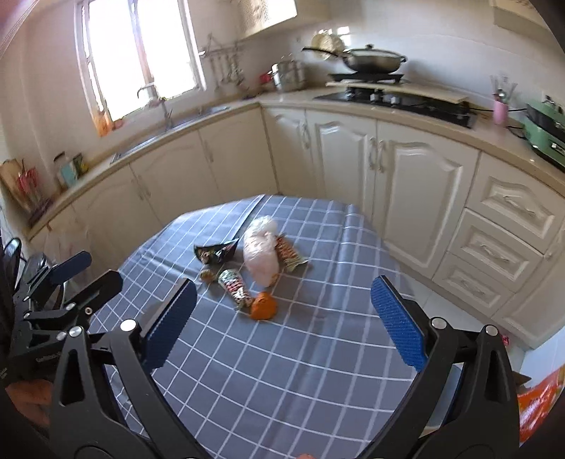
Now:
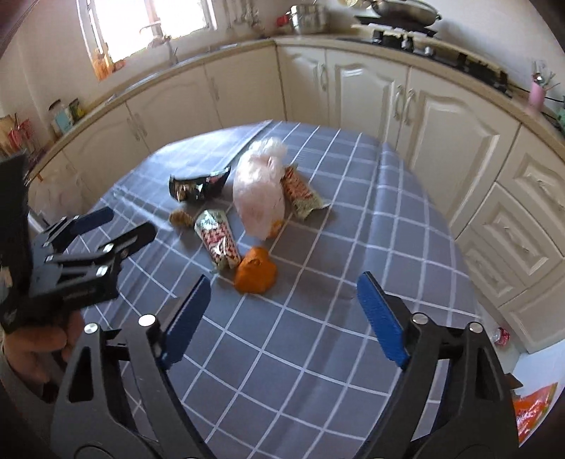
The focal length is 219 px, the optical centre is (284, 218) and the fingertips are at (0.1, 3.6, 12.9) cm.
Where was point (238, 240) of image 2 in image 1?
[250, 288]
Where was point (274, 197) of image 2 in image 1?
[271, 259]
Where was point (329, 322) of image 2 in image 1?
[311, 332]
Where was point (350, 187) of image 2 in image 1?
[322, 246]
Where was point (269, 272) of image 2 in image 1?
[272, 305]
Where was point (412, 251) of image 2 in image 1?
[364, 285]
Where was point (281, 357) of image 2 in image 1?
[284, 355]
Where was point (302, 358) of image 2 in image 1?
[296, 355]
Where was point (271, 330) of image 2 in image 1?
[276, 340]
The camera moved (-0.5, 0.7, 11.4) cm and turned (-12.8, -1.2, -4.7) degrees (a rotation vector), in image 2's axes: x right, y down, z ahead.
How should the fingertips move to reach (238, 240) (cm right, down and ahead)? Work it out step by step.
In image 1: (250, 288)
Lens distortion: too large to triangulate
Depth by eye ≈ 20.5 cm
Right of the camera ≈ -4.4 cm
Down from the camera ≈ 2.2 cm
Offset = (right, down, depth) - fingertips = (-4.4, 2.2, 20.5) - (0.1, 3.6, 12.9) = (-4.5, -1.4, 7.6) cm
Between the fingers? no
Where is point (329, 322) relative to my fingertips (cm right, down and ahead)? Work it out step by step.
In image 1: (311, 332)
Lens distortion: too large to triangulate
Depth by eye ≈ 14.7 cm
Right of the camera ≈ 3.4 cm
Down from the camera ≈ 7.7 cm
Offset = (right, down, depth) - fingertips = (3.4, 7.7, 14.7) - (0.1, 3.6, 12.9) = (3.3, 4.1, 1.8) cm
Between the fingers? no
